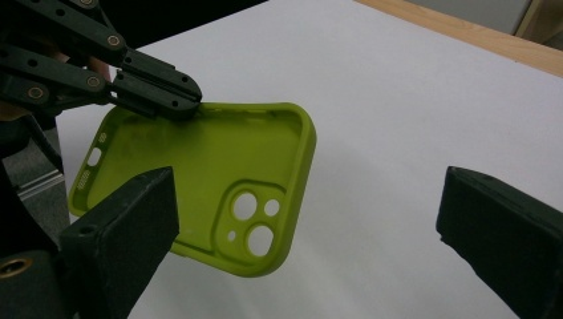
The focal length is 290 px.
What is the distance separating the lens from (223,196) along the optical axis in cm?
13.7

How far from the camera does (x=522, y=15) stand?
3.794ft

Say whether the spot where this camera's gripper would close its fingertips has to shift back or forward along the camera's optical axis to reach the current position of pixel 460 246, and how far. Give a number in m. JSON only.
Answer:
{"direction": "back", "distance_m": 0.027}

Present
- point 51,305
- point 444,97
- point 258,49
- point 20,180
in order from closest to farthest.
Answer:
point 51,305
point 444,97
point 258,49
point 20,180

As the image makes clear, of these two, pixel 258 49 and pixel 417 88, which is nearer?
pixel 417 88

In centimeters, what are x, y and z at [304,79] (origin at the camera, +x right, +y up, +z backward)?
(3.0, 10.2, -36.9)

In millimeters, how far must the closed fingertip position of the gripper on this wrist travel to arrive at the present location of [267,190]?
23

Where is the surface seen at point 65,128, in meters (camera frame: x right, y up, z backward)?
(-0.266, 0.038, -0.354)

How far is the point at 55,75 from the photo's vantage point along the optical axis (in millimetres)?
127

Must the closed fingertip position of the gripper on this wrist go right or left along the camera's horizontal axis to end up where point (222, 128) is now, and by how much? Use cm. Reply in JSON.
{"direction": "left", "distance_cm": 3.9}

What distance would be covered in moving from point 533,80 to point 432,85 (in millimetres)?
105

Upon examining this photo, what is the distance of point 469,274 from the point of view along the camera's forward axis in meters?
0.193

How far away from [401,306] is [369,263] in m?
0.032

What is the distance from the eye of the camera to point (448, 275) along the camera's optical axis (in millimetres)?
194

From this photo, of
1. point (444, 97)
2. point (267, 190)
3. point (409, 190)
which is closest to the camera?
point (267, 190)

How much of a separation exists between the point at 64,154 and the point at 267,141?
301 mm

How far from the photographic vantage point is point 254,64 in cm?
40.6

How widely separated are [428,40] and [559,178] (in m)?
0.244

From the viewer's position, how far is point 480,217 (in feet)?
0.254

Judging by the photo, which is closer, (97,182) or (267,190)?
(267,190)

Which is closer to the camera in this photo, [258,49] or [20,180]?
[258,49]

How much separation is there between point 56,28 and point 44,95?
0.120 feet

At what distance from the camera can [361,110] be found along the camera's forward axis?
1.034 ft

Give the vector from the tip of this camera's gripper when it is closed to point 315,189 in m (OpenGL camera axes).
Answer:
(0.021, -0.020, -0.142)

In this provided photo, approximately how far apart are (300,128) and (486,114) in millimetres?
256

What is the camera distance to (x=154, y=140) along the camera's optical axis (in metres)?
0.171

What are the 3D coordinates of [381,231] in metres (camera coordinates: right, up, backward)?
(0.077, -0.056, -0.220)
